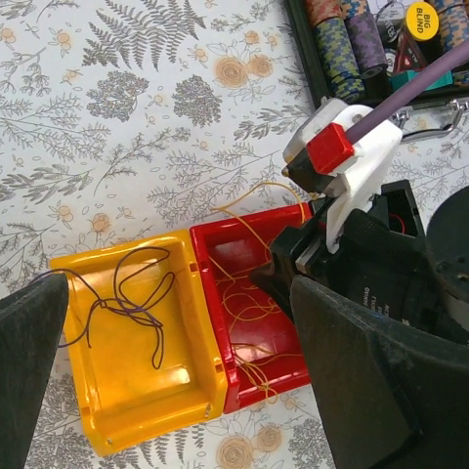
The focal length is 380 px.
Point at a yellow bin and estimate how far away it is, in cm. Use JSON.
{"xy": [133, 403], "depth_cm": 37.6}
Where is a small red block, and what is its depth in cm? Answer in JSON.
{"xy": [330, 149], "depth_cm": 18.5}
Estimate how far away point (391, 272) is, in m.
0.220
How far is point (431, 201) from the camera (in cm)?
49.2
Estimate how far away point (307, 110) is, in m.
0.471
